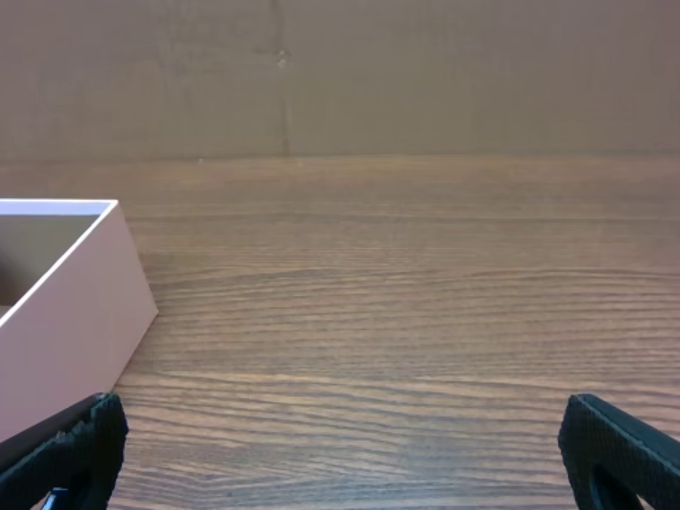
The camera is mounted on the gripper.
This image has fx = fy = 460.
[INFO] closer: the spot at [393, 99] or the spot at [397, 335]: the spot at [397, 335]
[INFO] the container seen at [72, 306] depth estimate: 27.0 cm
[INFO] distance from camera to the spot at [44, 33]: 54.8 cm
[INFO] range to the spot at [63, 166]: 63.5 cm
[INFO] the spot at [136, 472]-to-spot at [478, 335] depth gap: 8.0 cm
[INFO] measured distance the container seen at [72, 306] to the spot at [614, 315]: 38.0 cm
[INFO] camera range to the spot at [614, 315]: 35.4 cm
